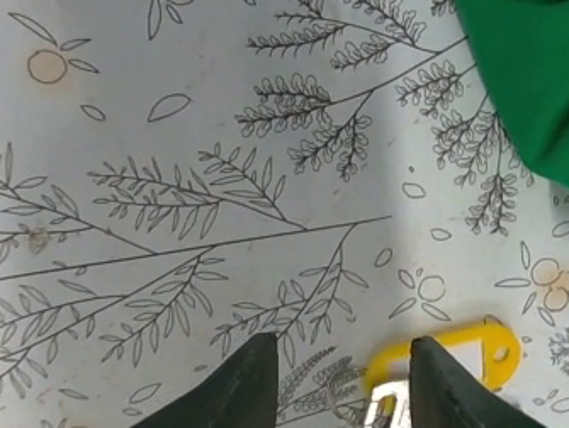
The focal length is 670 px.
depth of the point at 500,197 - 7 in.
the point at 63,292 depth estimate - 7 in.
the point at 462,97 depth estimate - 7 in.
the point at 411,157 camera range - 7 in.
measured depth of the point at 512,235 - 7 in.
